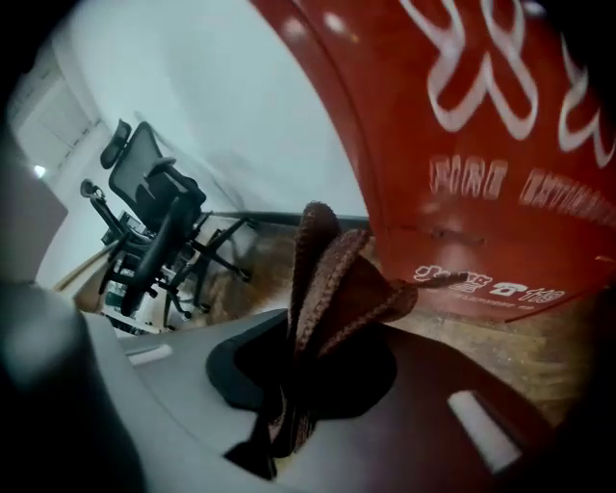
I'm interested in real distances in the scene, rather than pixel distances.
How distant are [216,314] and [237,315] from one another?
0.625 ft

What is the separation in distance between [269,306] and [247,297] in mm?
148

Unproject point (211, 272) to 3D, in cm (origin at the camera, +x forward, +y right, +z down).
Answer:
(89.8, -67.7, 21.1)

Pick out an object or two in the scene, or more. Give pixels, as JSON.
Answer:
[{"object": "bunched cloth", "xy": [327, 280]}, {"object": "black office chair", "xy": [144, 212]}]

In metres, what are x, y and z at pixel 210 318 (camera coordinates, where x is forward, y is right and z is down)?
(0.674, -0.550, 0.424)

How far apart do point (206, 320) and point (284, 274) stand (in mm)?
586

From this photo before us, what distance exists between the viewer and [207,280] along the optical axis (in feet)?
2.874

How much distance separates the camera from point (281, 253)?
0.658 metres

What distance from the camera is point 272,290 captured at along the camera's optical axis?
22.77 inches

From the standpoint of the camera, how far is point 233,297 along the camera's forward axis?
0.670 meters

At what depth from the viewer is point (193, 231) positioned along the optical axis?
0.729 metres

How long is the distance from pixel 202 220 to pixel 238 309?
560 mm

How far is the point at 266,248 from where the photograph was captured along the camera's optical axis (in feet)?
2.381

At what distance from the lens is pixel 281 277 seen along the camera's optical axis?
23.28 inches

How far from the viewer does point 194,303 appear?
682 mm
